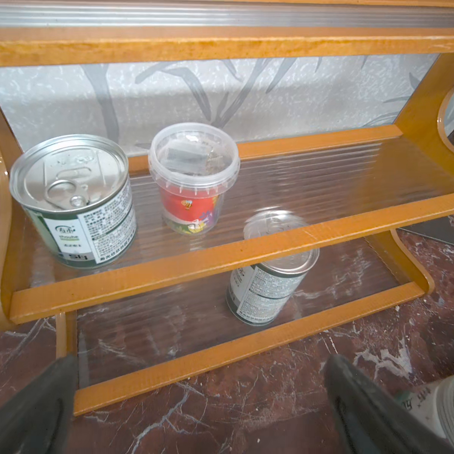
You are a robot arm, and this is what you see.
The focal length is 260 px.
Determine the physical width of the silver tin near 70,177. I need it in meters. about 0.071 m
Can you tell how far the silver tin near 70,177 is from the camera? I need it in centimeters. about 17.1 cm
